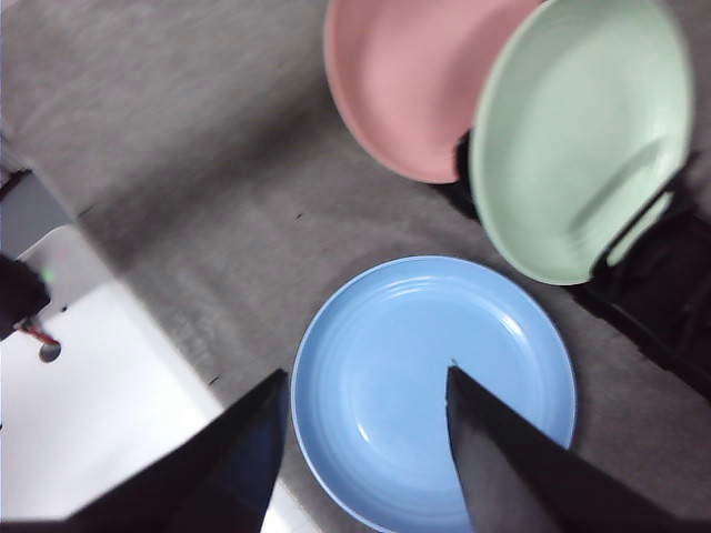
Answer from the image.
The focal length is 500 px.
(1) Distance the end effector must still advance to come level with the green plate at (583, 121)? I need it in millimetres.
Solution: 276 millimetres
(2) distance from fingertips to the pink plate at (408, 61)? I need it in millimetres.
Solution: 347 millimetres
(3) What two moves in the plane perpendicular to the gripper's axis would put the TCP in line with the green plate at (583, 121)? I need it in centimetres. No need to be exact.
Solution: 16 centimetres to the right, 4 centimetres up
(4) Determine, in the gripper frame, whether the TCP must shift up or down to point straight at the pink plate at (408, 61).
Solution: up
